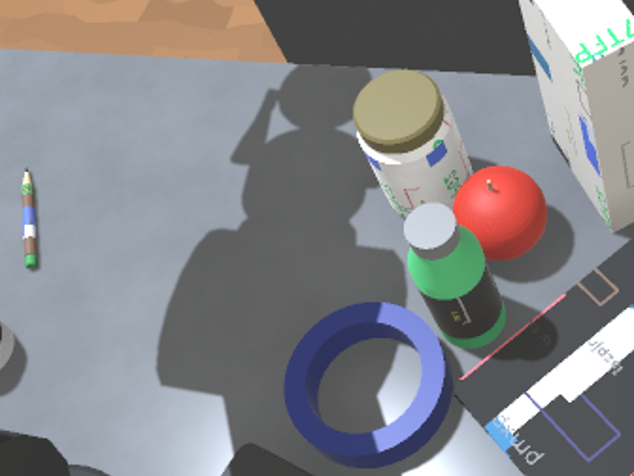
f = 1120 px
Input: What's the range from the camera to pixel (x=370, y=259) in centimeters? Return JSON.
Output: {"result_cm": 77}
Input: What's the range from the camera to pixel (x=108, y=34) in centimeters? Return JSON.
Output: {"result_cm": 191}
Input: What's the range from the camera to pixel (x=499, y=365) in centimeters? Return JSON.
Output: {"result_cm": 68}
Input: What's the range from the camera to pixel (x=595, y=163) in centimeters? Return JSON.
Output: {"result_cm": 66}
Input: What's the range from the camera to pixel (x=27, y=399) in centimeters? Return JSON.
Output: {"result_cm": 80}
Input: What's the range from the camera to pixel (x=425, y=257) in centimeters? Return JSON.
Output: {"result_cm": 63}
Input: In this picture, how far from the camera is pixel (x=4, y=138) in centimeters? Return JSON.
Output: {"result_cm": 94}
